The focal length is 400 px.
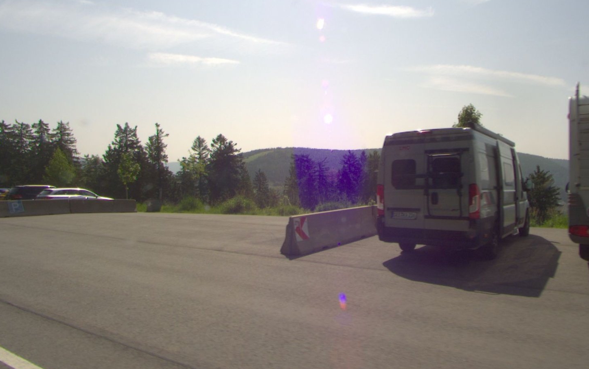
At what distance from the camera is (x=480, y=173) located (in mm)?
6768

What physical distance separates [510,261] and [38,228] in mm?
15096

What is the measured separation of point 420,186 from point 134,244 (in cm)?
732

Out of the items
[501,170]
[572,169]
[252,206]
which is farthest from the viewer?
[252,206]

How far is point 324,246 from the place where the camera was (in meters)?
9.45

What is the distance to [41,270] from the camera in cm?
757

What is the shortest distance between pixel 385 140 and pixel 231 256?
4.02 metres

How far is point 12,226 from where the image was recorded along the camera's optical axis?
52.5 ft

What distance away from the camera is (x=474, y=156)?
6756 millimetres

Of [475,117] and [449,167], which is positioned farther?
[475,117]

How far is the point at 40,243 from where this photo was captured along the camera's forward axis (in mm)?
11119

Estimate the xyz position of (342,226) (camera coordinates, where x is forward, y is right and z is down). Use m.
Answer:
(10.40, 1.26, 1.05)

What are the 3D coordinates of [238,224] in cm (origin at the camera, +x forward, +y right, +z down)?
(1510, -203, 144)

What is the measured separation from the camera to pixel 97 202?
83.0 ft

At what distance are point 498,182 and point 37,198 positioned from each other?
26.4m

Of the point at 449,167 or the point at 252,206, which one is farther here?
the point at 252,206

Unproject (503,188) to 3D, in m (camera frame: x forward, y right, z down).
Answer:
(7.68, 4.21, 0.09)

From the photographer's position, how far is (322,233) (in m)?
9.61

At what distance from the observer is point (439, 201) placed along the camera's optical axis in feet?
23.3

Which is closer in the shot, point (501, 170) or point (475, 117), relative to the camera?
point (501, 170)

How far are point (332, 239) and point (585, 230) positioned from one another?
5333 millimetres

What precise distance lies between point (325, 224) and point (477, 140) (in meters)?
4.20

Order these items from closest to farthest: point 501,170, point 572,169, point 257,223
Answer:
point 572,169
point 501,170
point 257,223
